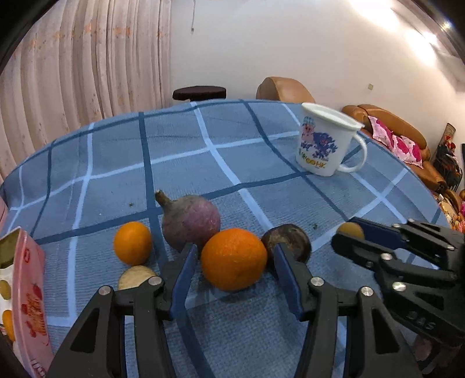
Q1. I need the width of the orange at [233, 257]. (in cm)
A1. about 4.5 cm

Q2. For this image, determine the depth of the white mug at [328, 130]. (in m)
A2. about 0.204 m

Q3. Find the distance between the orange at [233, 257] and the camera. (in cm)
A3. about 10.8 cm

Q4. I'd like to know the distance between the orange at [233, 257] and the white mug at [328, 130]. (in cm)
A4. about 20.5 cm

